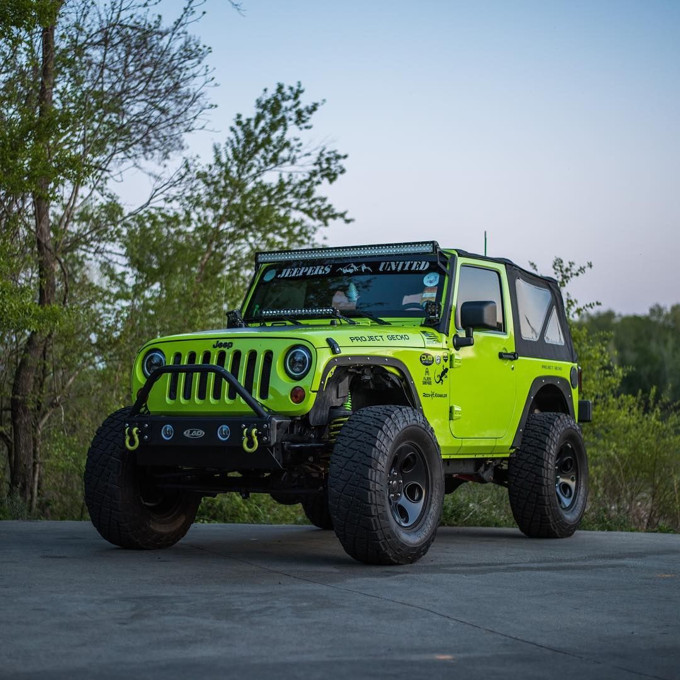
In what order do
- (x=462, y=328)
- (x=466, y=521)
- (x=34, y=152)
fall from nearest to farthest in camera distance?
(x=462, y=328), (x=466, y=521), (x=34, y=152)

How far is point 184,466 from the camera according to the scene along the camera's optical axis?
7141 millimetres

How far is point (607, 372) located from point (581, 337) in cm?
117

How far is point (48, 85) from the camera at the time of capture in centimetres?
1638

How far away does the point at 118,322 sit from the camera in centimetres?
1852

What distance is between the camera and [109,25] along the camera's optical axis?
17.5 meters

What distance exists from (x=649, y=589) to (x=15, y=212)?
1306 centimetres

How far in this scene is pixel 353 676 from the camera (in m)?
3.91

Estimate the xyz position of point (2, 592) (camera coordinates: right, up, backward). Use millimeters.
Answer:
(-1746, -1306, -5594)

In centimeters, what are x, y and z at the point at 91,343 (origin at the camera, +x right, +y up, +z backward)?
(-420, -6, -1831)

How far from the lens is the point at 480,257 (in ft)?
29.5

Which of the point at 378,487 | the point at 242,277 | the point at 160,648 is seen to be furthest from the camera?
the point at 242,277

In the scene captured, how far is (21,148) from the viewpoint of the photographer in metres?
14.3

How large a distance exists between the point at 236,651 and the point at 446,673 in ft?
2.79

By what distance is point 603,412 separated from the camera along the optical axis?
24.0m

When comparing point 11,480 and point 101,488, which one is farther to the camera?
point 11,480

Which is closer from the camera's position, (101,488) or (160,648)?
(160,648)

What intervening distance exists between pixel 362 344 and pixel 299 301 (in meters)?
1.72

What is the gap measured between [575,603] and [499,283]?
4101mm

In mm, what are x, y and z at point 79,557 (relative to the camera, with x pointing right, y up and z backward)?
(-1754, -1462, -7273)

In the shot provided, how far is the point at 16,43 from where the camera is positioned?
46.0ft

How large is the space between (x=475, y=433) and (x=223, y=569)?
2.67 metres

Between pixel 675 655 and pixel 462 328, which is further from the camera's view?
pixel 462 328
